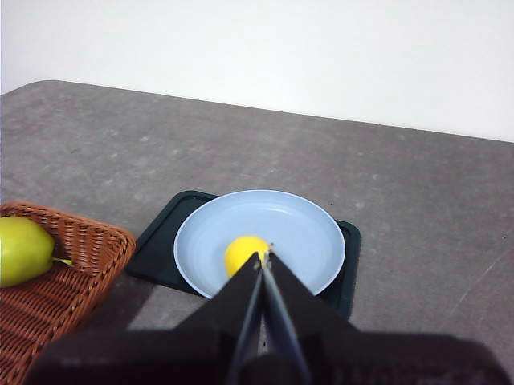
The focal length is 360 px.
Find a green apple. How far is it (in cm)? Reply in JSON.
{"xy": [26, 244], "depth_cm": 37.1}
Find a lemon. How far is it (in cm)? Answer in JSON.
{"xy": [239, 250], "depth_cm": 37.9}
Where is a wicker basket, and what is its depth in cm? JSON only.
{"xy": [43, 308], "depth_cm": 37.9}
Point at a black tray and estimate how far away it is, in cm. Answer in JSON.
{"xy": [152, 262], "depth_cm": 43.1}
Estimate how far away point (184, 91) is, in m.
0.839
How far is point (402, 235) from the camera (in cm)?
48.3
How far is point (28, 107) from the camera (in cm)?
79.5
